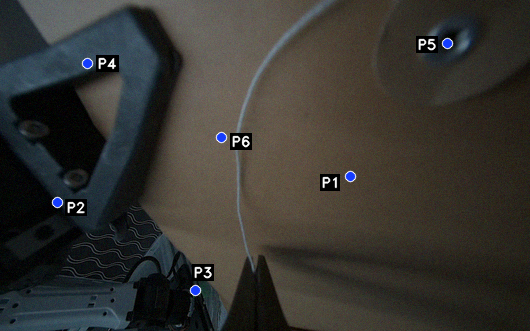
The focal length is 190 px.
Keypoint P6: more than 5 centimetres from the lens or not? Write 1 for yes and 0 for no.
1
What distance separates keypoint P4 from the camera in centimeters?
5.5
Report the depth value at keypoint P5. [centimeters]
3.9
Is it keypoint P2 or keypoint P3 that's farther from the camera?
keypoint P3
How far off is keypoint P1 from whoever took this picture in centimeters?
6.0
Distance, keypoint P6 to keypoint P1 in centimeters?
4.5
